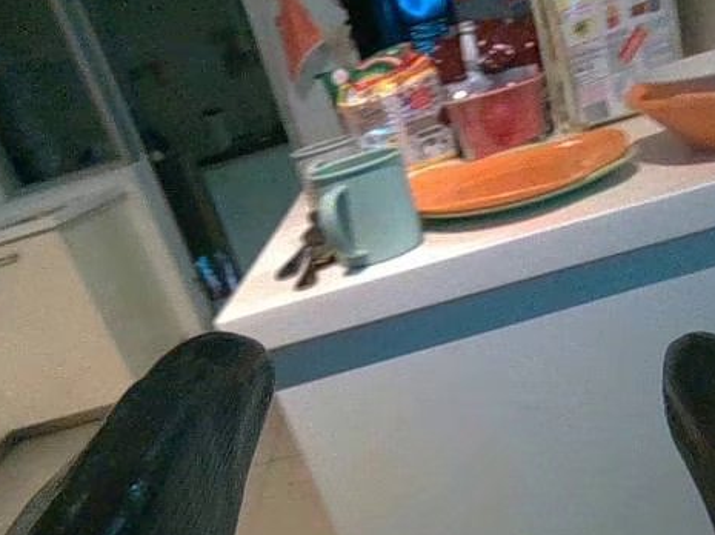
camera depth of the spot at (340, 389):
526 millimeters
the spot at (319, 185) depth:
495 millimeters
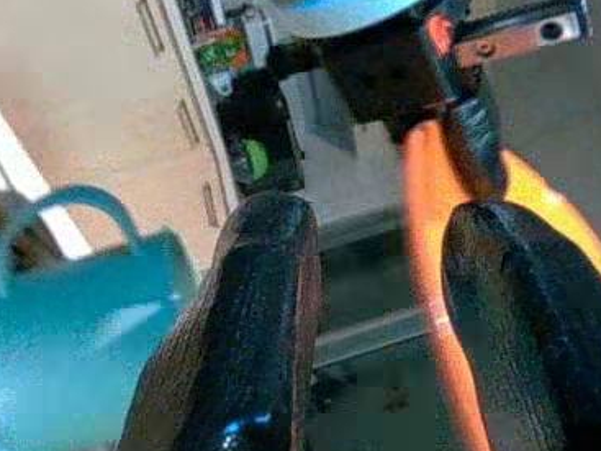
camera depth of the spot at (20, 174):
359 millimeters
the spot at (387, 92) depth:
216 millimeters
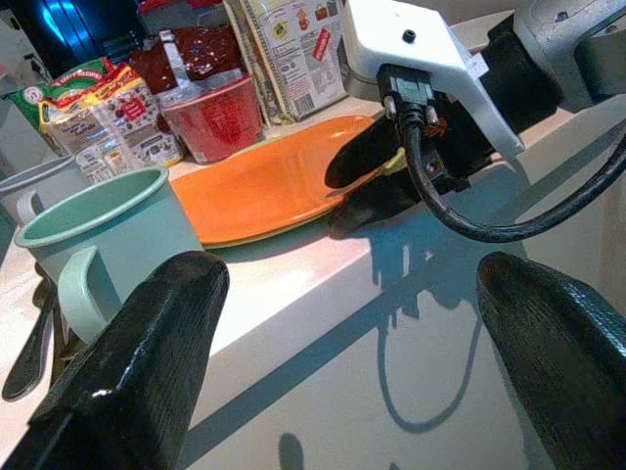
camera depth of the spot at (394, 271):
259 millimeters
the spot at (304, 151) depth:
415 millimeters
